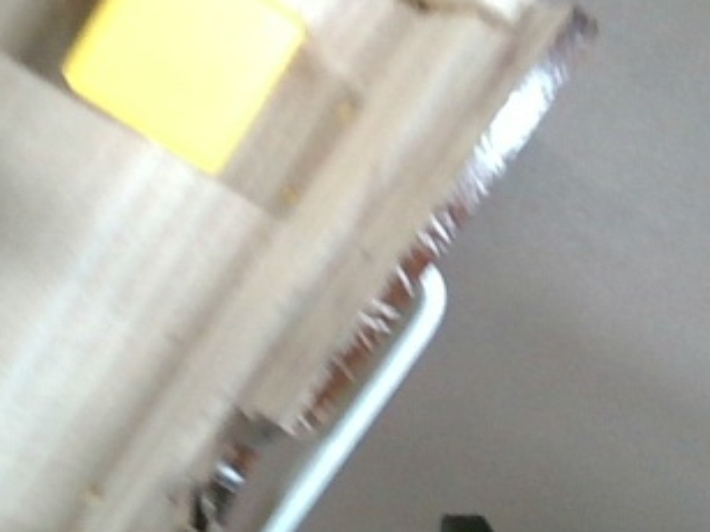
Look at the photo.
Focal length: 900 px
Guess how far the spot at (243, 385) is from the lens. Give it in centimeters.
28.5
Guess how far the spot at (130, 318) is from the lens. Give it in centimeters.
30.5
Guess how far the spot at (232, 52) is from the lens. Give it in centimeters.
23.2
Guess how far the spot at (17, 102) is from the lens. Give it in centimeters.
26.9
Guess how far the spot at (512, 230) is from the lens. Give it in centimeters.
45.7
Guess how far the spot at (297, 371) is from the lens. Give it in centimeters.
27.1
